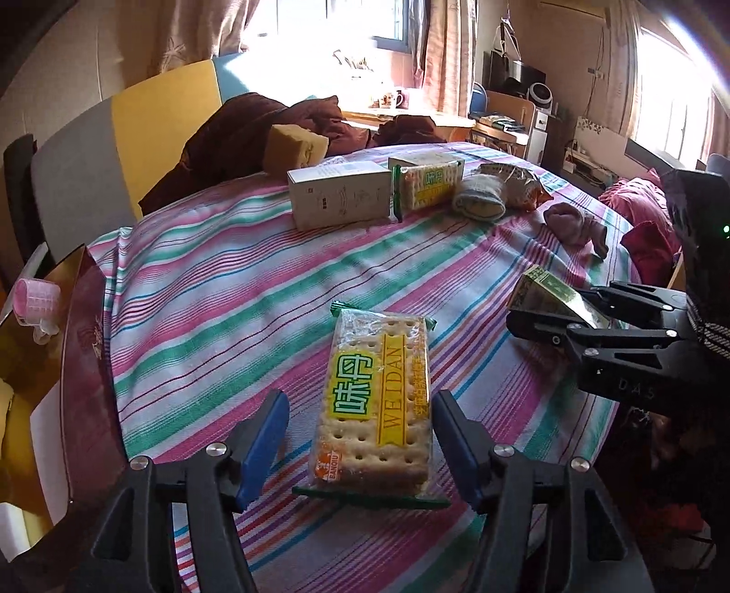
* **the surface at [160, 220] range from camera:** 12 in.
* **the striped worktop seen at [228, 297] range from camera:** 7 in.
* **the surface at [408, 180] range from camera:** 10 in.
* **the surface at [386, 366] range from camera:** 5 in.
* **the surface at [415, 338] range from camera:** 5 in.
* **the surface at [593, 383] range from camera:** 3 in.
